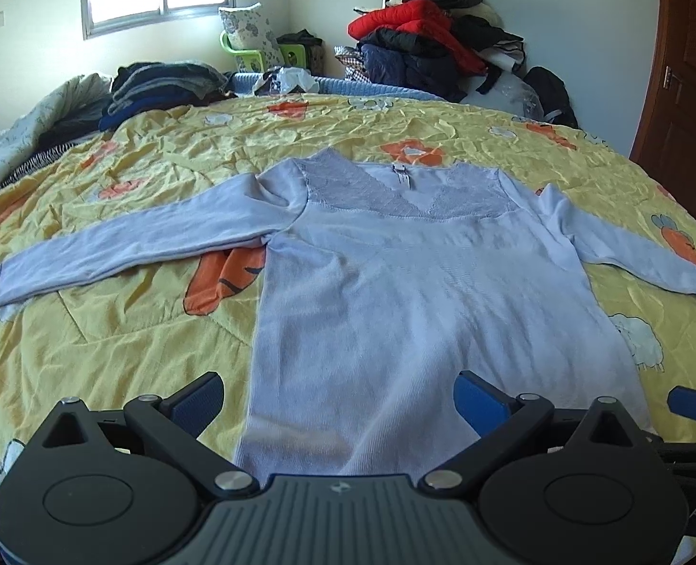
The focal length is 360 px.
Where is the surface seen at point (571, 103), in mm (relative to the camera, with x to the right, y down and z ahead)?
(1304, -1043, 1590)

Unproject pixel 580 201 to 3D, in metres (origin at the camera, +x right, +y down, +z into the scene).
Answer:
(0.325, -0.114, 0.414)

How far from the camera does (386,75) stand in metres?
1.396

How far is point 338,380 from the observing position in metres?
0.208

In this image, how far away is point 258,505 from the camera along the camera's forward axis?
5.1cm

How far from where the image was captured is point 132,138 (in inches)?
21.10

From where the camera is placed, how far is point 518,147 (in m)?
0.569

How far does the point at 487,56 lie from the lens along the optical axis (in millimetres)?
1416

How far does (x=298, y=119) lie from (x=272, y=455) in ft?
1.945

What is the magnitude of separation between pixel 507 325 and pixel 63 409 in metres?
0.254

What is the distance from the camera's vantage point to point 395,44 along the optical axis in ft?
4.455

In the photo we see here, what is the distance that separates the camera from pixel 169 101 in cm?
66.4

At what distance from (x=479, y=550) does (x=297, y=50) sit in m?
2.624

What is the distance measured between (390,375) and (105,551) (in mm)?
189

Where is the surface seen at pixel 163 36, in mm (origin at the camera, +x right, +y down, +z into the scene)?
(-1131, -1544, 1613)

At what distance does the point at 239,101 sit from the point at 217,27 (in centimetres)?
184.6

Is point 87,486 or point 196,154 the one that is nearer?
point 87,486

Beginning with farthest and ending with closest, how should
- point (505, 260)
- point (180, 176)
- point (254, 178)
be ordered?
point (180, 176)
point (254, 178)
point (505, 260)

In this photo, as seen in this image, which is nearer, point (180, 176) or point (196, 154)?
point (180, 176)

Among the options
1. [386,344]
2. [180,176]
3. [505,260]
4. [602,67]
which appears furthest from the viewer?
[602,67]

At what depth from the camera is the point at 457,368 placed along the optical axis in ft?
0.674

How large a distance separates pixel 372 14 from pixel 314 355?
1865 millimetres

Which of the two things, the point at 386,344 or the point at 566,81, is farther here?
the point at 566,81
